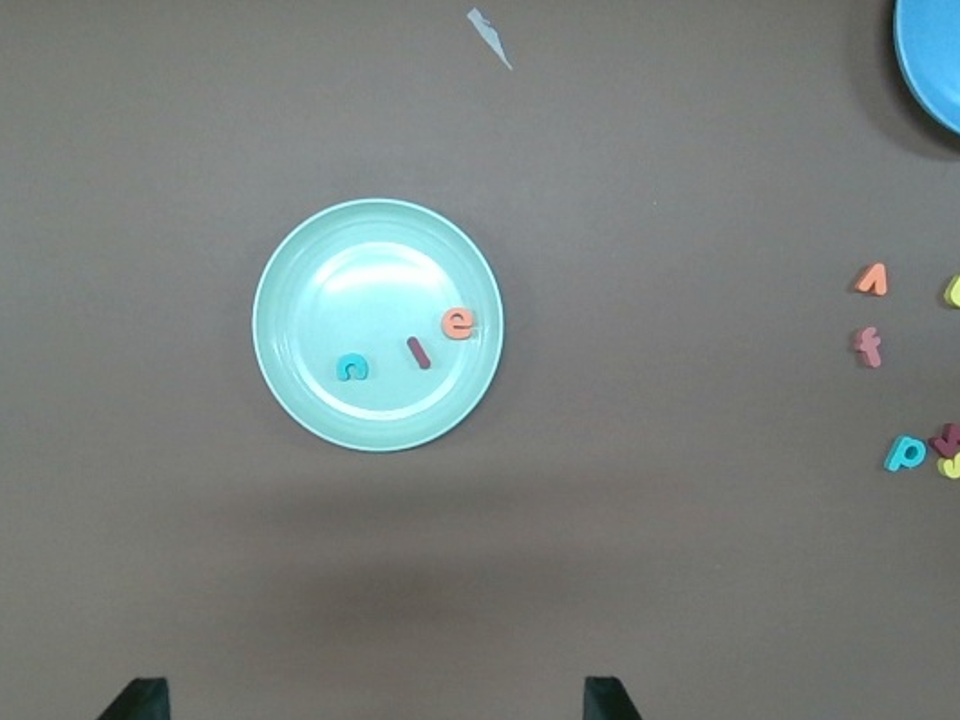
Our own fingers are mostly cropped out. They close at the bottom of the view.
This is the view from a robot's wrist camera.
(1) What's the camera depth reading for the plate seen at [364, 357] in inches? Answer in JSON.
Solution: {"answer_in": 22.6}
(2) Looking through the gripper camera, what's the vertical distance between the gripper's aim line and the plate seen at [364, 357] in inches? Answer in JSON. Use signs: + is down.
Solution: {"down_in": -3.3}
(3) The plate seen at [364, 357] is on the left or the right of the end effector? Answer in JSON.
Solution: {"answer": "left"}
